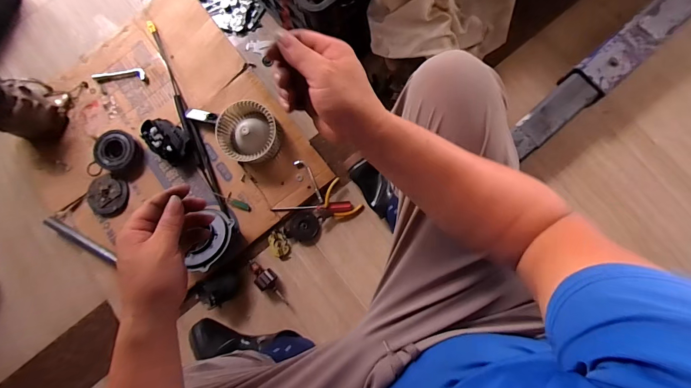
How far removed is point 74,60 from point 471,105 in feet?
3.77

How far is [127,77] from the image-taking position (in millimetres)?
966

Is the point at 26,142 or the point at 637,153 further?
the point at 26,142

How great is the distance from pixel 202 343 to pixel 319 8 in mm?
714

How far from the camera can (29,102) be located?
2.904 ft

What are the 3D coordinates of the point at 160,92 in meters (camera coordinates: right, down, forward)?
(-0.504, -0.276, 0.941)

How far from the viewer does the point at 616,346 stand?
0.19m

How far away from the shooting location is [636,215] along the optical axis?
0.83 m

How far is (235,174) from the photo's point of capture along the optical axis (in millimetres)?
867

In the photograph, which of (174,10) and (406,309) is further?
(174,10)

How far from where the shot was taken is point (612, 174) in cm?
83.1

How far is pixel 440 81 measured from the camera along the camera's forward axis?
40.6 cm

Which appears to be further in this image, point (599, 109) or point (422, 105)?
point (599, 109)

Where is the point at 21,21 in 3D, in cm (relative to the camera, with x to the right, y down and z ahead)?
(-103.3, -54.9, 110.2)

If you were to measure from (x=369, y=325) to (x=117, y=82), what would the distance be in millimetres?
972

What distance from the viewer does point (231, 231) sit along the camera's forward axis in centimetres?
78.9

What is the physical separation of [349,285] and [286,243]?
0.18 m

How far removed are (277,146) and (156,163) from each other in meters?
0.32

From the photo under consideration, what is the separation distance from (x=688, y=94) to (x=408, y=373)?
1.02 metres

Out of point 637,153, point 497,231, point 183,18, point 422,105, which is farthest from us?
point 183,18

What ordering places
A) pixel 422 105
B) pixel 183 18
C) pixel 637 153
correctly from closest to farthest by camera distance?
pixel 422 105, pixel 637 153, pixel 183 18

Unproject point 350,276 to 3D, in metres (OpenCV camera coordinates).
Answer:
(0.013, 0.203, 0.848)

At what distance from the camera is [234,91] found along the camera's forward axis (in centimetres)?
88.6
